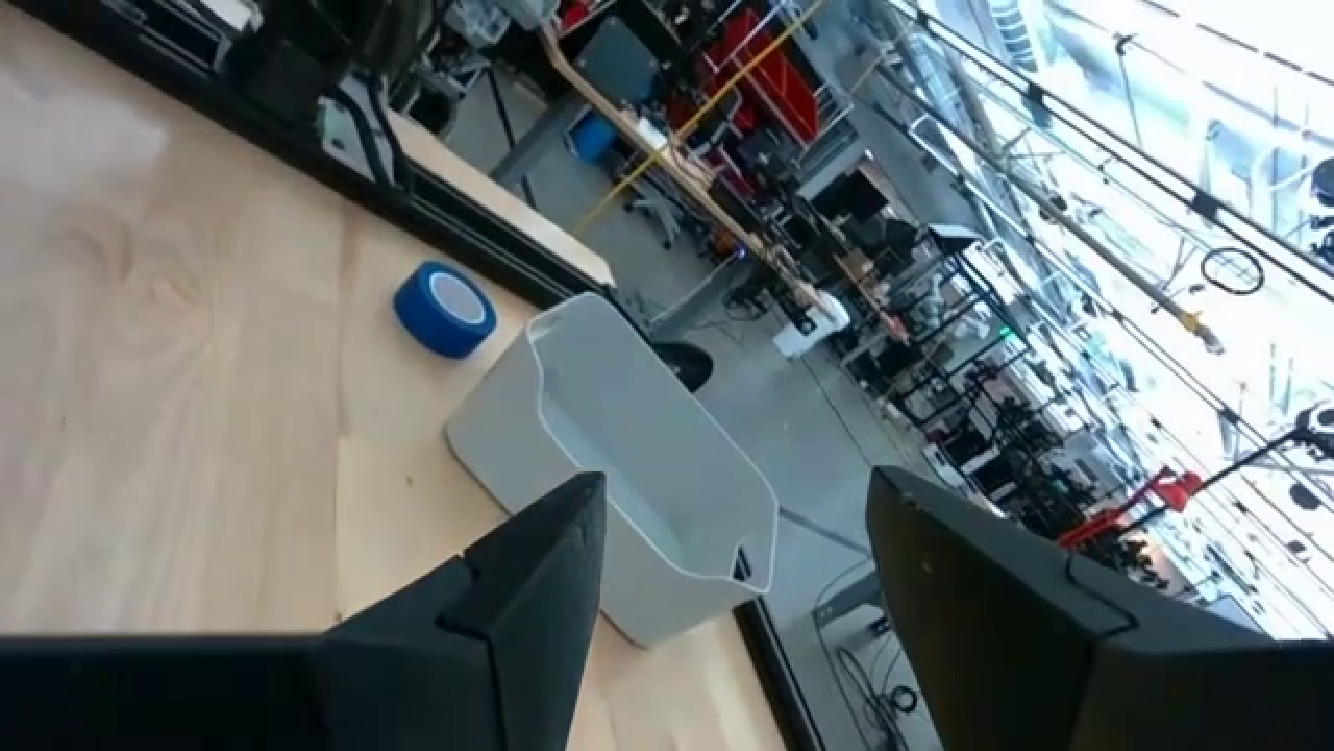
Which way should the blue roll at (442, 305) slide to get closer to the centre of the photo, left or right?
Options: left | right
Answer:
right
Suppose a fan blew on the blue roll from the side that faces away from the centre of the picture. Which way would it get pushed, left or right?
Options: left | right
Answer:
right
